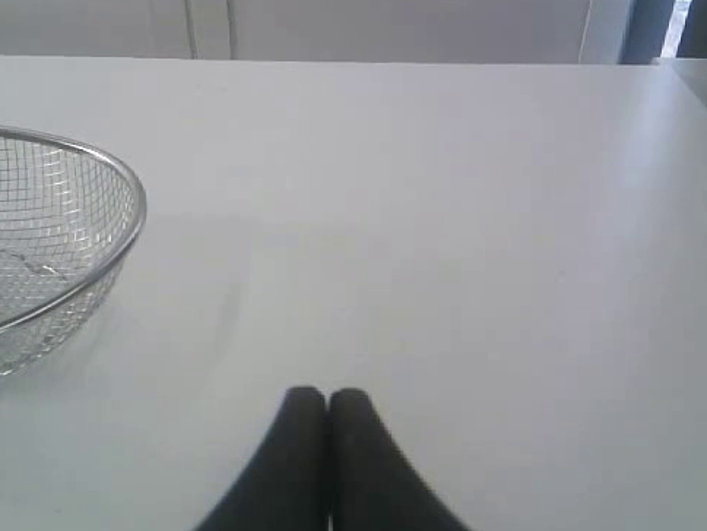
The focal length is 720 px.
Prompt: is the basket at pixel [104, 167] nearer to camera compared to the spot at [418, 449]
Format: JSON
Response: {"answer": false}

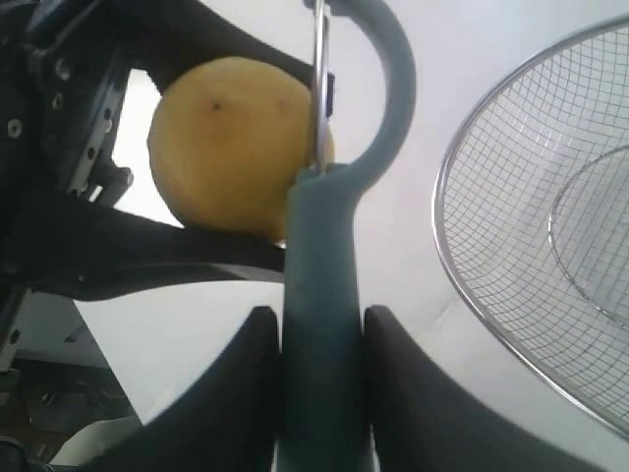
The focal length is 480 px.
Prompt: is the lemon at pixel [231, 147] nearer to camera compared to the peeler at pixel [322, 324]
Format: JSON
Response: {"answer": false}

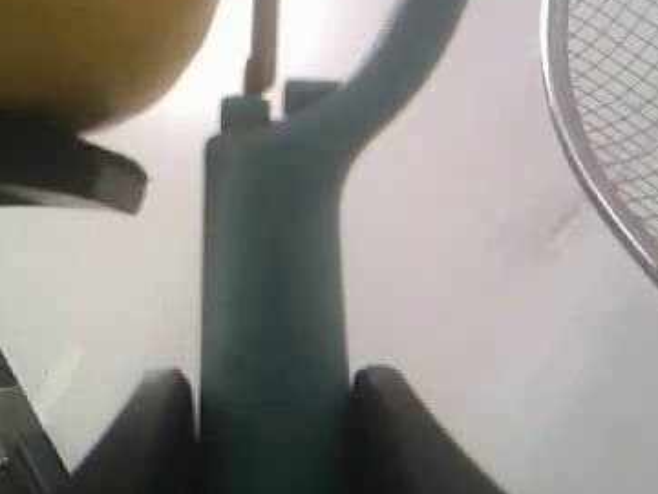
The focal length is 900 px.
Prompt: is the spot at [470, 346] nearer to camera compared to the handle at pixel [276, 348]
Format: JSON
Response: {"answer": false}

